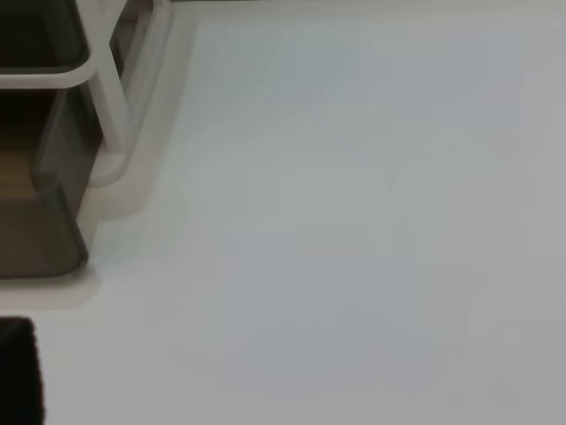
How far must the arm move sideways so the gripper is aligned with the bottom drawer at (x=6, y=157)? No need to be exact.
8 inches to the left.
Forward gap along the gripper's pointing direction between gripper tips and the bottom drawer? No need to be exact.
13 inches.
